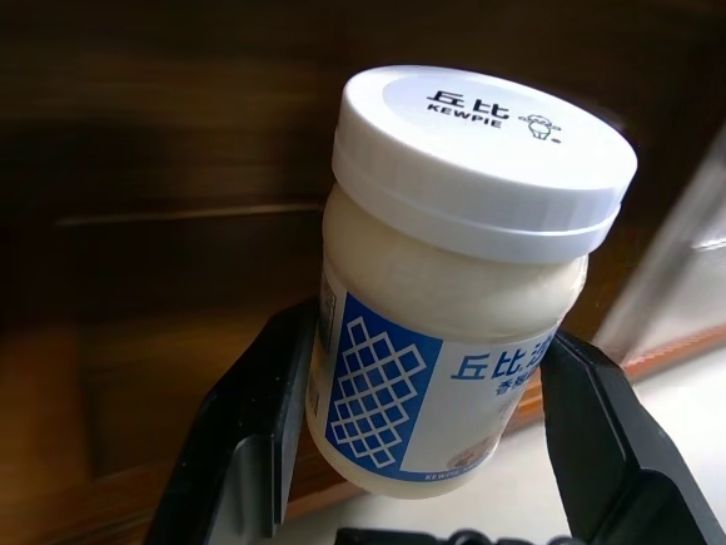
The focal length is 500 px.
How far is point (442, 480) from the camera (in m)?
0.109
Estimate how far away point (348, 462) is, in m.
0.110
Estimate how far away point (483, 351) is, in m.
0.082
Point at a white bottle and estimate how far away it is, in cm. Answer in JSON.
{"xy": [480, 187], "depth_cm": 6.5}
